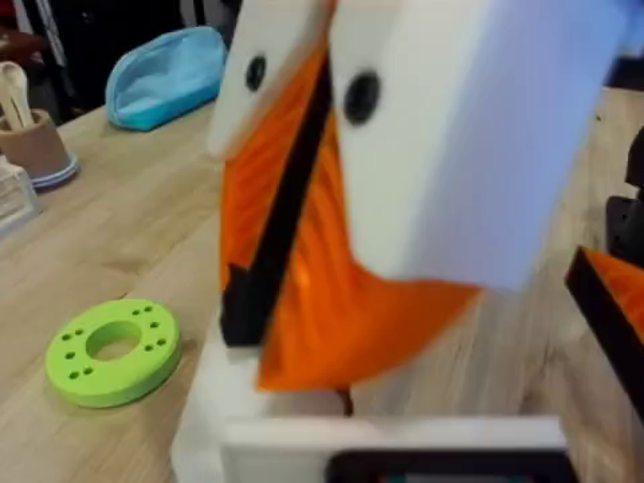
The photo places the blue pouch located at (171, 73) at a depth of 69.5 cm.
In this photo, of pixel (349, 345) and pixel (499, 105), the more distant one is pixel (349, 345).
How much farther pixel (148, 281) is than pixel (248, 59) from the camera: 27.0 cm.
Pixel (417, 401) is at a depth of 33.1 cm.
The 3D distance between the blue pouch located at (171, 73) and pixel (248, 59) comes to 59.1 cm.
Of pixel (577, 101) and pixel (385, 400), the shallower in depth is pixel (577, 101).
